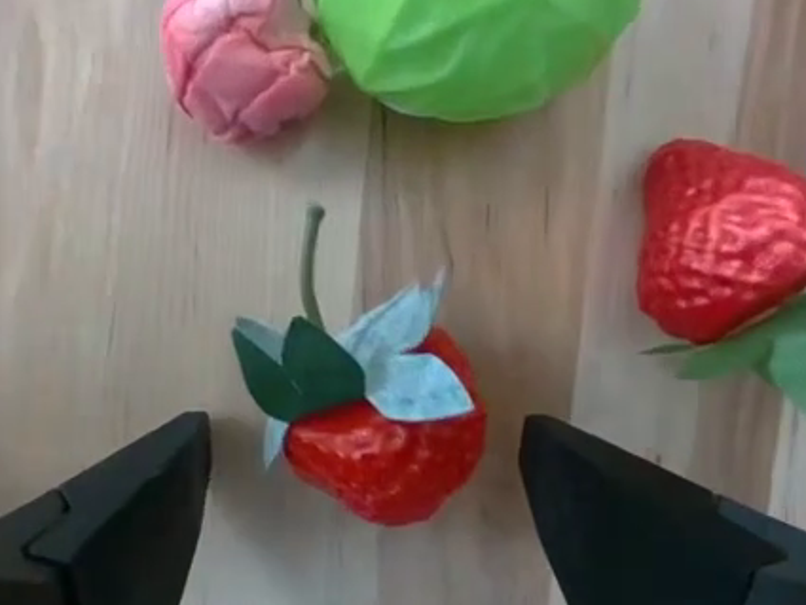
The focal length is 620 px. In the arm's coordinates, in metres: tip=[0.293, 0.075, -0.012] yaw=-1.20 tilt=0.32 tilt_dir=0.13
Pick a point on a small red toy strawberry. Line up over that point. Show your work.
Small red toy strawberry: at (387, 433)
Going straight down, the gripper lands at: (380, 446)
Error right in the picture ≈ -0.004 m
Error up in the picture ≈ 0.007 m
Picture right, in the arm's axes = (cos(yaw), sin(yaw)) = (cos(-1.20), sin(-1.20)) = (0.362, -0.932)
Picture up, in the arm's axes = (-sin(yaw), cos(yaw)) = (0.932, 0.362)
Move = error right × picture right + error up × picture up = -0.004 × (0.362, -0.932) + 0.007 × (0.932, 0.362) = (0.005, 0.006) m
Target = tip + move = (0.293, 0.075) + (0.005, 0.006) = (0.298, 0.081) m
Length of the move = √(0.005² + 0.006²) = 0.008 m
Lined up to begin with (within 0.02 m)? 0.008 < 0.02, so yes
